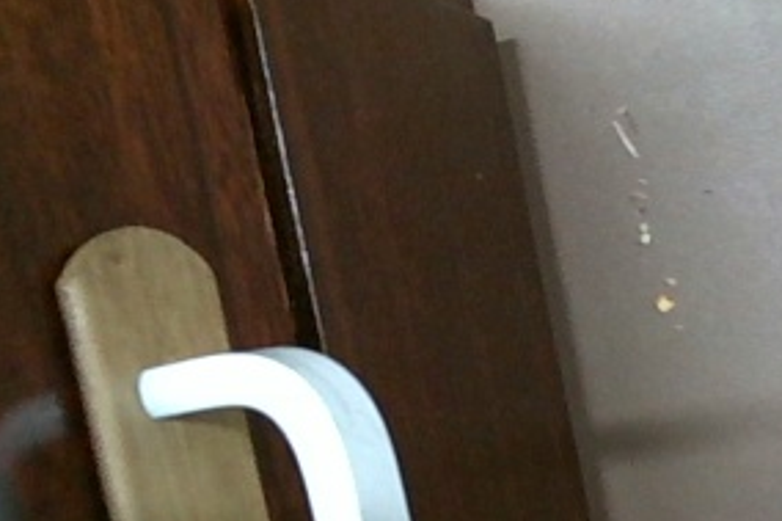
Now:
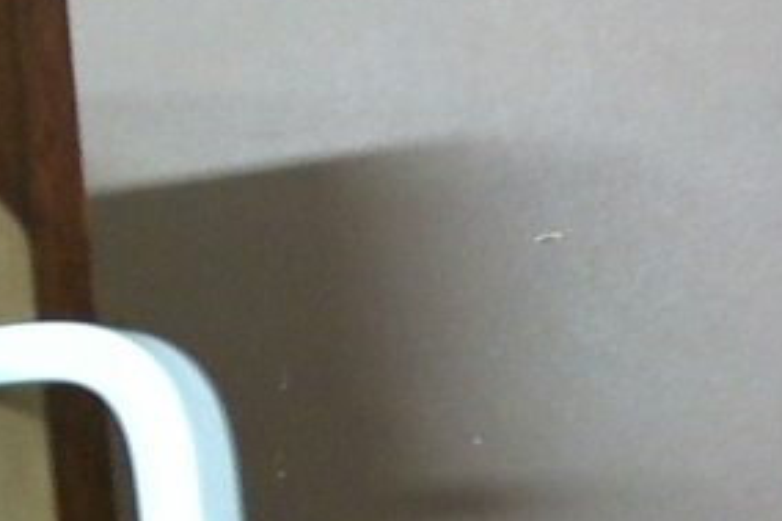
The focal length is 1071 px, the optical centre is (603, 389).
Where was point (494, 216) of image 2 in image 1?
out of view
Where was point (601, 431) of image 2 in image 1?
out of view
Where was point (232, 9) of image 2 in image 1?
out of view
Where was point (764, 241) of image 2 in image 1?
out of view
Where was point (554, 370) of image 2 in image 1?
out of view
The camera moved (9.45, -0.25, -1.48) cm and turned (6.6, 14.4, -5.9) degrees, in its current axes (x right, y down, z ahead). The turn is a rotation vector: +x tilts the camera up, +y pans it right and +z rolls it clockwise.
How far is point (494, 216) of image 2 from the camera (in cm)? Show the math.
Match in image 1: out of view, so can't triangulate
Depth by eye: about 27.8 cm
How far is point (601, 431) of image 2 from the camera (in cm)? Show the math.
Match in image 1: out of view, so can't triangulate
Depth by eye: about 27.5 cm
